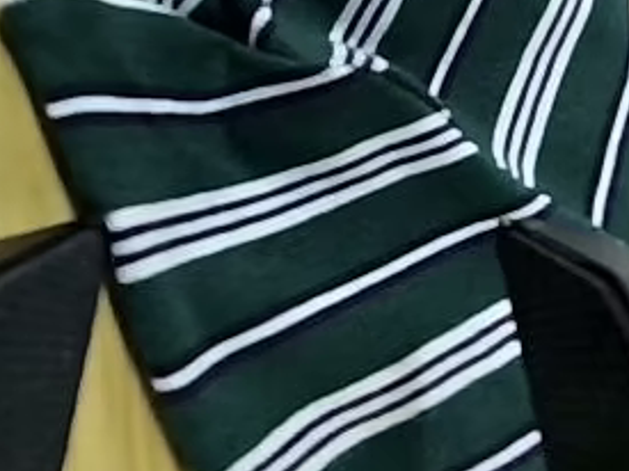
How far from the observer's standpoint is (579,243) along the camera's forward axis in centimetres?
8.2

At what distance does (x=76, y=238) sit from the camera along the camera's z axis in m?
0.08

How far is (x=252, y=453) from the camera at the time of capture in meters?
0.12

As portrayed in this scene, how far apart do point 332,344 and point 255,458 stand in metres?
0.02

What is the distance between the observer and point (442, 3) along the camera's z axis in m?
0.15

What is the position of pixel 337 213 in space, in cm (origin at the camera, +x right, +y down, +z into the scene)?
(0.4, -0.4, 13.3)

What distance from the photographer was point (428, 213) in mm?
142

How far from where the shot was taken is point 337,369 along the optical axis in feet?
0.43

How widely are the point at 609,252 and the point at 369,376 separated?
63 mm

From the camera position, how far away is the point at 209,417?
119 mm

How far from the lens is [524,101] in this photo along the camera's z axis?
16.9 cm

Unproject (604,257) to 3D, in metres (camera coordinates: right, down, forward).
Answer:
(0.030, 0.002, 0.078)

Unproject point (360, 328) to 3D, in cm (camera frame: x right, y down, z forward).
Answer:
(0.8, 1.7, 13.3)

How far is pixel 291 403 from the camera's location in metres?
0.13
